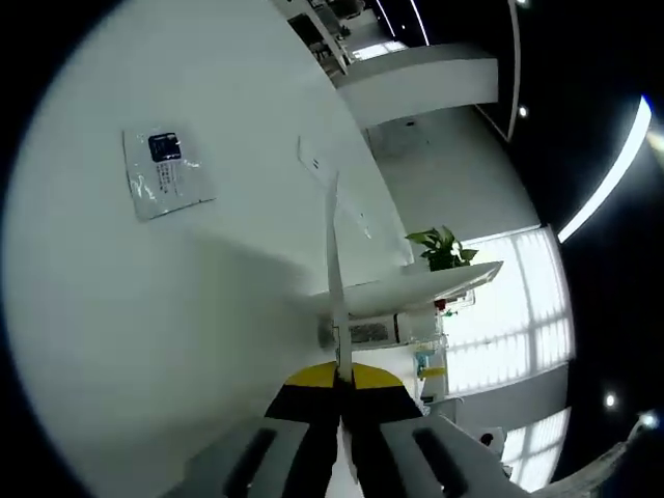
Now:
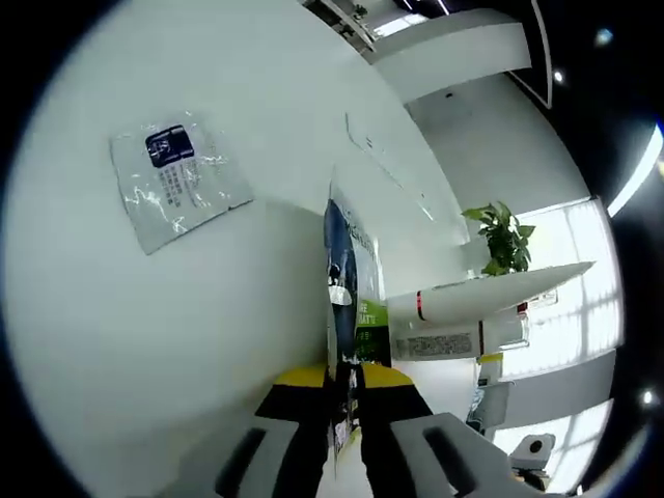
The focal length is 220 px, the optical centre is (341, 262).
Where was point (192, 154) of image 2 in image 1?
[179, 156]
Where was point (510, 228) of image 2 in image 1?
[453, 252]
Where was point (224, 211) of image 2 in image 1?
[195, 202]
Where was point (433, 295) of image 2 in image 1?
[354, 290]
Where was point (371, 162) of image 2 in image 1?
[316, 181]
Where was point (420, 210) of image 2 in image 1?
[359, 228]
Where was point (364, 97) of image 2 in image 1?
[322, 121]
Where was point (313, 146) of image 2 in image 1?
[268, 163]
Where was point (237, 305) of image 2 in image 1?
[196, 274]
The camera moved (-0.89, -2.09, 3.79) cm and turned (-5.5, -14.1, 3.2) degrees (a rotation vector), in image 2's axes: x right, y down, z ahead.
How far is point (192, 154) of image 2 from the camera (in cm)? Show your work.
Match in image 1: (179, 156)
Lens distortion: too large to triangulate
Depth ≈ 8.4 cm
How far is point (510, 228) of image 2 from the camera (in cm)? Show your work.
Match in image 1: (453, 252)
Lens distortion: too large to triangulate
Depth ≈ 75.7 cm
